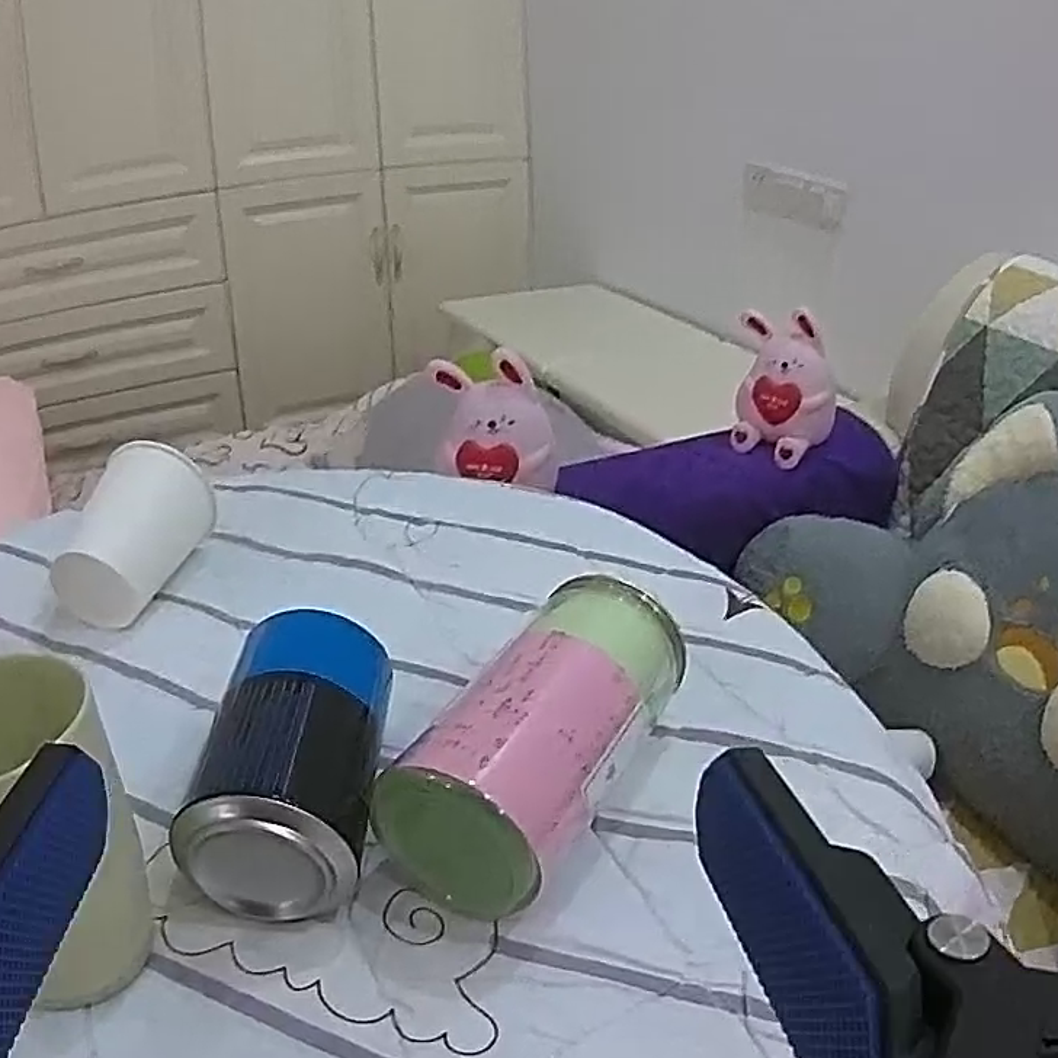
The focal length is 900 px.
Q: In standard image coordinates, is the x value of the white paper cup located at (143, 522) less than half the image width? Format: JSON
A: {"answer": "yes"}
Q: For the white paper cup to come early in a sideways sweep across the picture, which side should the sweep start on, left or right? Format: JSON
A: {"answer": "left"}
